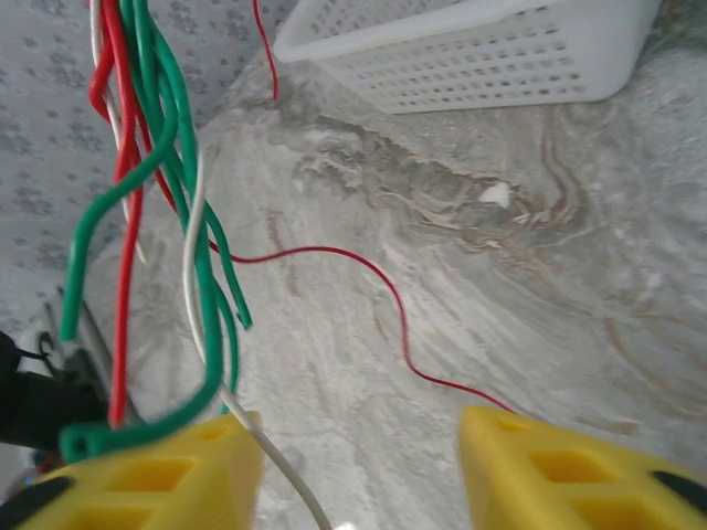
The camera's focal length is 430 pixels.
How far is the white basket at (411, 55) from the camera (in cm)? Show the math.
Actual size ≈ 23.0 cm
Opposite edges: (277, 56), (636, 56)
Apparent size = 636 - 277 = 359 px
Distance from the camera = focal length * actual size / apparent size = 430 * 23.0 / 359 = 27.5 cm
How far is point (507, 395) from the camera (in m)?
0.214
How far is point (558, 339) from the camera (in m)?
0.213
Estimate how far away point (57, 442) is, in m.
0.392
